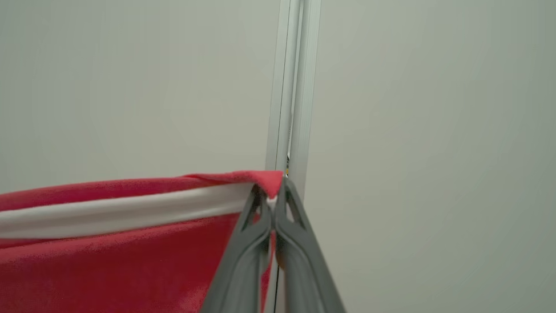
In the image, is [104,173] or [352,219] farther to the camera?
[104,173]

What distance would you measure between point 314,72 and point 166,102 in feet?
0.903

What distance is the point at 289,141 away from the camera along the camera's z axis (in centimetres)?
47.4

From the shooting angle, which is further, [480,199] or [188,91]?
[188,91]

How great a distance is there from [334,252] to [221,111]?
0.304 metres

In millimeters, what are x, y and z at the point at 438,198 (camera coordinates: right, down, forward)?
(236, 62, 419)

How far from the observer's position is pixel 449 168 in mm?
419

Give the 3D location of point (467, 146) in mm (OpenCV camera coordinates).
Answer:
(277, -15, 417)

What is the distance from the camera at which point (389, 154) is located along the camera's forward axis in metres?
0.440

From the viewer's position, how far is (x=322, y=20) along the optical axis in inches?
19.11

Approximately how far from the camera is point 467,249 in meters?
0.403

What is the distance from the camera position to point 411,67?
1.460ft

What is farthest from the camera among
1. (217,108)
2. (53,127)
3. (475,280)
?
(53,127)

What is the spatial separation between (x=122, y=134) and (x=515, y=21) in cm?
68.5

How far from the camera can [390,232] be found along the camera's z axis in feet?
1.407

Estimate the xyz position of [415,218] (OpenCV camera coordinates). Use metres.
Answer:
(0.206, 0.093, 0.423)

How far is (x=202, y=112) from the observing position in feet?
1.659

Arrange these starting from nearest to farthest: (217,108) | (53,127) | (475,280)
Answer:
(475,280) < (217,108) < (53,127)

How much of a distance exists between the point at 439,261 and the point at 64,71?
2.581 ft

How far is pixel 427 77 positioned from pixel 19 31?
864mm

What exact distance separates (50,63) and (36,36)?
87 millimetres

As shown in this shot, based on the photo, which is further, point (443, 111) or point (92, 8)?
point (92, 8)

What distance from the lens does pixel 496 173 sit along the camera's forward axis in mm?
404
